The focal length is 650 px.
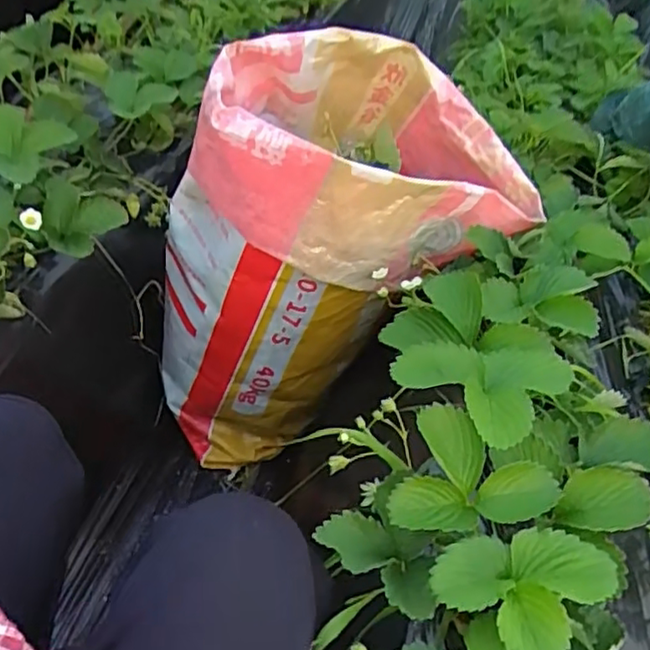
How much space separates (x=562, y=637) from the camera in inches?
16.37

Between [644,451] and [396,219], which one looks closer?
[644,451]

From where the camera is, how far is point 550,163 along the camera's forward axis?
3.608ft

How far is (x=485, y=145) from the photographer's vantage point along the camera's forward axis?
35.22 inches

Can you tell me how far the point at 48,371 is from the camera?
0.958m

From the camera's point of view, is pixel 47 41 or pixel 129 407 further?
pixel 47 41

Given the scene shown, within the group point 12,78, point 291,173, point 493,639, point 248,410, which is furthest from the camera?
point 12,78

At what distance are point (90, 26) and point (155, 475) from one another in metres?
1.028

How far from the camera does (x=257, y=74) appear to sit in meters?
0.808

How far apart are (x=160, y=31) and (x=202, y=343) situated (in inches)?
29.25

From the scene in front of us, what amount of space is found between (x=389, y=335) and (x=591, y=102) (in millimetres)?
847

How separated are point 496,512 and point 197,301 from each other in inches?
21.47

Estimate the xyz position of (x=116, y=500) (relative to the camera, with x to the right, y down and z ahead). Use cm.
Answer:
(-30.4, 25.5, 95.1)

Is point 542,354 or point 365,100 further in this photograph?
point 365,100

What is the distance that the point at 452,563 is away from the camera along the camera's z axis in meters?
0.447

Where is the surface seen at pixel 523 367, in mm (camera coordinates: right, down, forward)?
(173, 37, 570)

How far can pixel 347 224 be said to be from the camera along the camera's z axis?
2.471ft

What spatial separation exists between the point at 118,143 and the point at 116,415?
1.584 feet

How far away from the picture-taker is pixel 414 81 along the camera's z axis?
2.975ft

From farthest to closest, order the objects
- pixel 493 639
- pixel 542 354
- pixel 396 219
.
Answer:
pixel 396 219 > pixel 542 354 > pixel 493 639

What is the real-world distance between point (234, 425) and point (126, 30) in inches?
35.90

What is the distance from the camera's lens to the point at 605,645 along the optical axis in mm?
461

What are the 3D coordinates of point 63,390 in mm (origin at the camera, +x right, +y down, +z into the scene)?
(-387, 97, 968)
